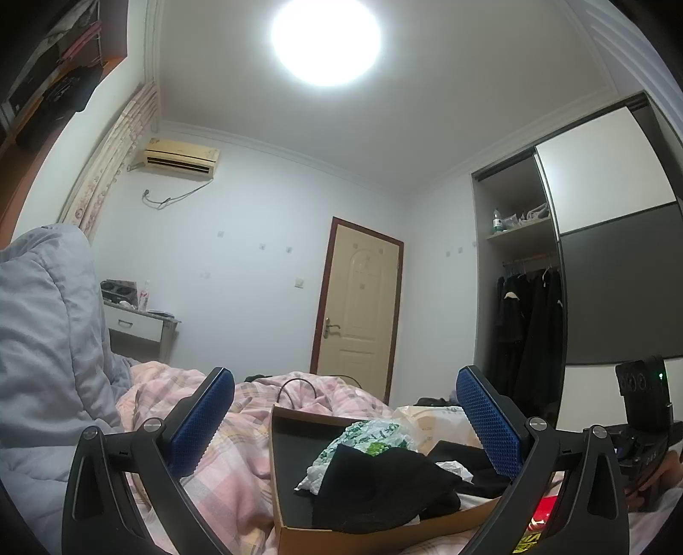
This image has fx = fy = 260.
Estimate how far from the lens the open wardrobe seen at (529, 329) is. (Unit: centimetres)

107.7

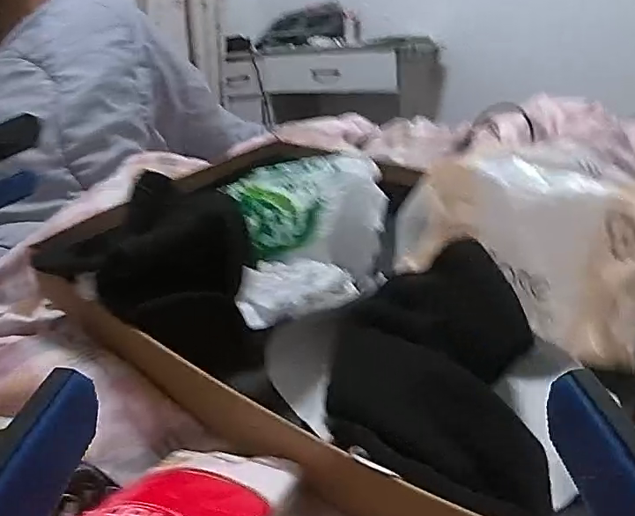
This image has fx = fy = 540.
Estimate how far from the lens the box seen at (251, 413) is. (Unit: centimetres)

18.1

